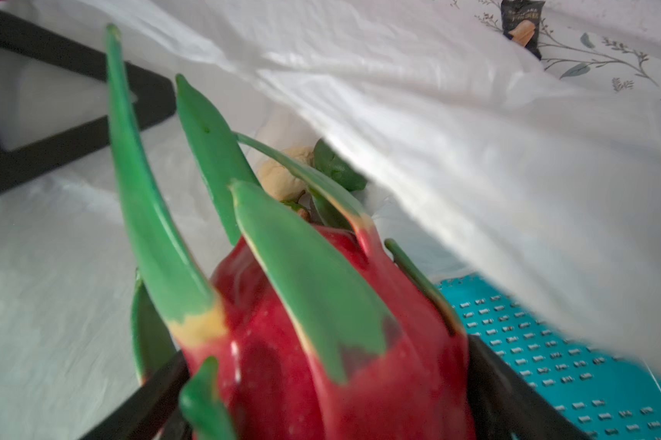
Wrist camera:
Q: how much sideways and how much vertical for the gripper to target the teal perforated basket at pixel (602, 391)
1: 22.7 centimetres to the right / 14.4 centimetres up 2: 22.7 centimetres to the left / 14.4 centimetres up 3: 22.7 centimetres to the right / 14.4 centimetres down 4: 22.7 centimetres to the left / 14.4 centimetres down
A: 3
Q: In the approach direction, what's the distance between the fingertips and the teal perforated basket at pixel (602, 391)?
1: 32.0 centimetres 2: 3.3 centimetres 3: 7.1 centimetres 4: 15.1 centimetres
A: 3
